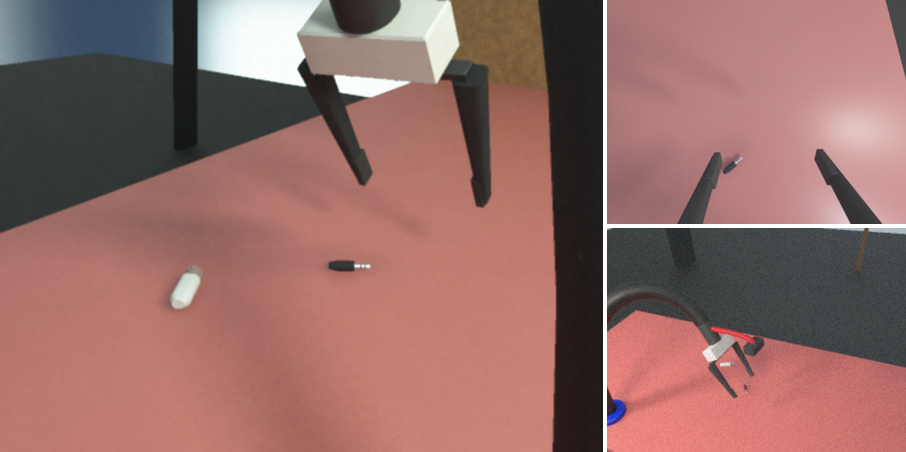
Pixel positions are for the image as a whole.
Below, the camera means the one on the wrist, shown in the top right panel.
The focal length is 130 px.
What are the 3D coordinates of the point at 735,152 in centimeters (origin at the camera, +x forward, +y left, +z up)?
(21.2, 3.3, -6.4)

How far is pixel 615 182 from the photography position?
19.6 cm

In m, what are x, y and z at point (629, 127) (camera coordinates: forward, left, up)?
(0.205, 0.194, -0.024)

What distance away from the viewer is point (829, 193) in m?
0.216

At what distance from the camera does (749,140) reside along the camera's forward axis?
0.216 metres

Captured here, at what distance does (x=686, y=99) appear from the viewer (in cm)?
21.5

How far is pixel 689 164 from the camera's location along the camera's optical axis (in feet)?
0.675

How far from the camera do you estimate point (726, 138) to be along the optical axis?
21.4cm

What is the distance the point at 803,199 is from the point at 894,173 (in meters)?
0.163

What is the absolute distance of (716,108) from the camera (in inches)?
8.55

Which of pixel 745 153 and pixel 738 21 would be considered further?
pixel 738 21

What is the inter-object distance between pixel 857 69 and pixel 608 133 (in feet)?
1.375

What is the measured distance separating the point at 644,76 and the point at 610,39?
0.083 metres

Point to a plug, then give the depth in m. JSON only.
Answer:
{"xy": [731, 166], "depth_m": 0.201}

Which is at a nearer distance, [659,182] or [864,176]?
[659,182]

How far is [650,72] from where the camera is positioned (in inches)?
8.51

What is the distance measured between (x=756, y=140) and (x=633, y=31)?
10.65 inches
